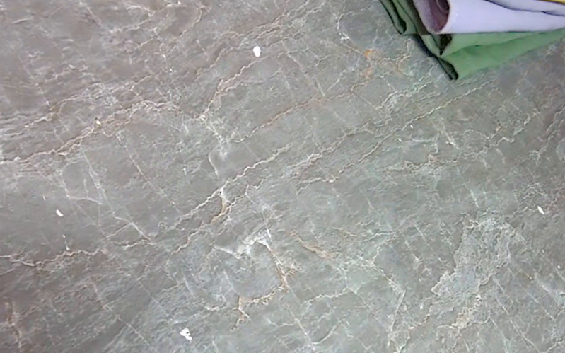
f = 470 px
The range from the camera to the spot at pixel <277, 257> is 26 centimeters.
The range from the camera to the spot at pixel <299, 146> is 31 centimeters.
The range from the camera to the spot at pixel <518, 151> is 43 centimeters.
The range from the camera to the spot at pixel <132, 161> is 24 centimeters.
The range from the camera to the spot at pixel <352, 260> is 29 centimeters.
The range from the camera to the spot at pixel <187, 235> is 24 centimeters.
